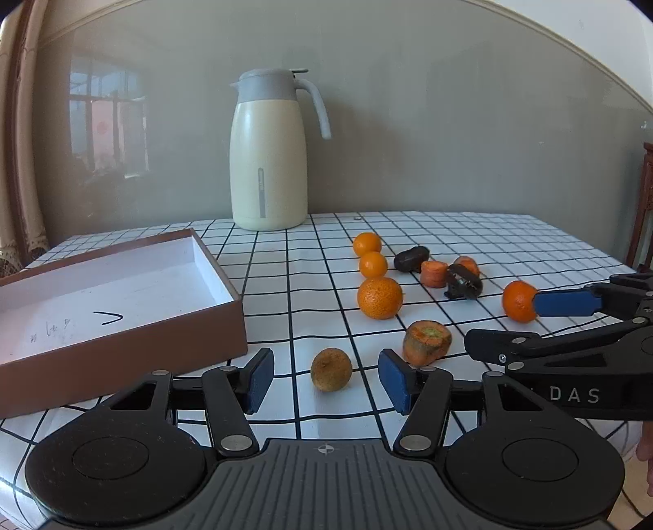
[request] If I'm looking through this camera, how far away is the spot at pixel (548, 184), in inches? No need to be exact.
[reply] Approx. 25 inches.
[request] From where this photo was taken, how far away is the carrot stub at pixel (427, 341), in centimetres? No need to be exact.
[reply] Approx. 20 centimetres.
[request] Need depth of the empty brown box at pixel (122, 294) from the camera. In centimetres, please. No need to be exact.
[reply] Approx. 29 centimetres.
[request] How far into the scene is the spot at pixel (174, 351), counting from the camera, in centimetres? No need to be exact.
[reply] Approx. 19 centimetres.
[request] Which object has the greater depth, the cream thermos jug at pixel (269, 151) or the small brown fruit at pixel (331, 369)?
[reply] The cream thermos jug.
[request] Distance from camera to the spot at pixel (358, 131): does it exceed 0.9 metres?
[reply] No.
